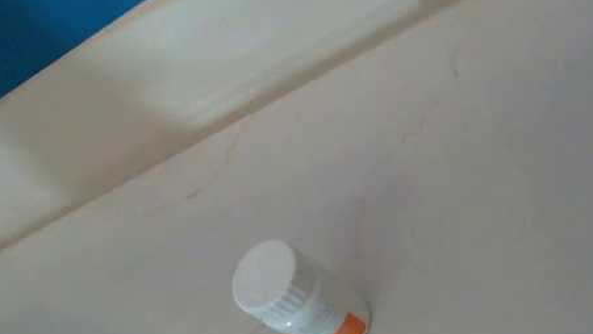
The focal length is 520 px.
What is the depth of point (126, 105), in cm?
48.5
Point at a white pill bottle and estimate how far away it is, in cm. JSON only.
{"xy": [280, 287], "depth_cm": 25.7}
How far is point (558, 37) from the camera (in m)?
0.362
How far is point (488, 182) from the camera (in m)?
0.331
